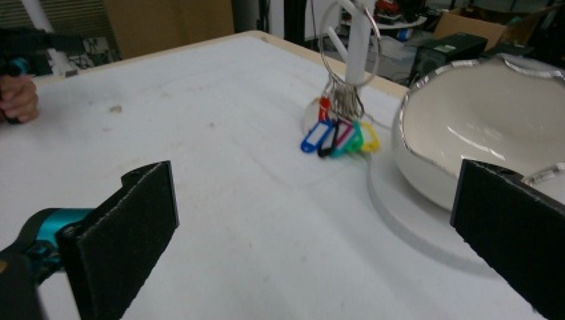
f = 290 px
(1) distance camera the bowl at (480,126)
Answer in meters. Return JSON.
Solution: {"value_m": 0.264}
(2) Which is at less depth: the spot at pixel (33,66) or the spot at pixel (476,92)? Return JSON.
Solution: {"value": "spot at pixel (476,92)"}
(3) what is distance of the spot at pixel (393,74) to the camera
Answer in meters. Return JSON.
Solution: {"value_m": 1.967}
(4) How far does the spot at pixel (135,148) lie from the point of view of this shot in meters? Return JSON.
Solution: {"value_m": 0.339}
